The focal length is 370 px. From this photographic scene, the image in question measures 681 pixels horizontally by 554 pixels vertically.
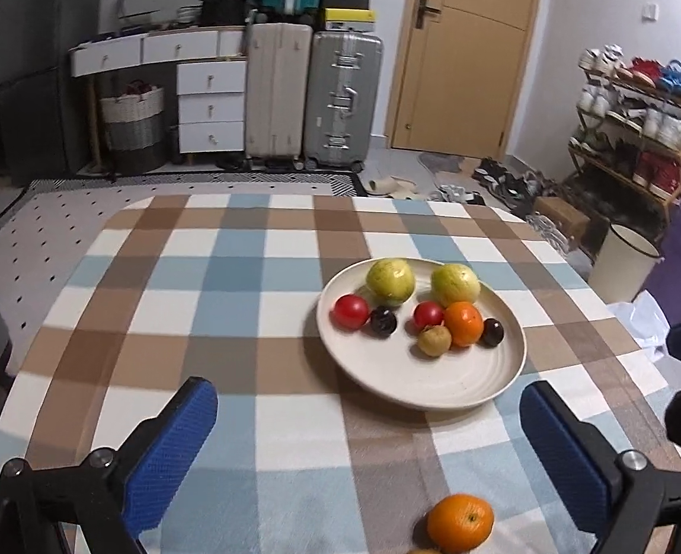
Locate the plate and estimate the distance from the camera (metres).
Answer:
[455, 383], 0.334 metres

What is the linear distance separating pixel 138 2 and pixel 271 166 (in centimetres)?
143.4

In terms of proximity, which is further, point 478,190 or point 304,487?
point 478,190

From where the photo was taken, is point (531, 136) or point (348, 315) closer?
point (348, 315)

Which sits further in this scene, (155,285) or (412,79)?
(412,79)

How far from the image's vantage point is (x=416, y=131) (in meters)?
2.585

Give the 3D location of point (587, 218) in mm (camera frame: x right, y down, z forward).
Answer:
(1286, -308, 1577)

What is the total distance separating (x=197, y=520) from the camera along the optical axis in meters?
0.208

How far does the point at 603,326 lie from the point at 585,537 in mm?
328

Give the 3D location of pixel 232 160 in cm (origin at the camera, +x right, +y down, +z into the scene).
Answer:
(-66.3, -69.8, 206.3)

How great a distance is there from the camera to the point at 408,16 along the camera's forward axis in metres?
2.019

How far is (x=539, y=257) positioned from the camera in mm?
567

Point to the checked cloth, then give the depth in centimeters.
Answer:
(200, 318), 37.7 centimeters

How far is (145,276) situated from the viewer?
0.421m

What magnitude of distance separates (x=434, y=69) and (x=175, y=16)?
1.852 m

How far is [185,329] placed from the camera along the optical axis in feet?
1.187

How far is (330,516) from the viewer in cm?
22.6

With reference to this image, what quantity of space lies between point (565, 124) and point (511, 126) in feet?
1.929

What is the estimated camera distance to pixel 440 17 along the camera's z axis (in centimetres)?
202.2
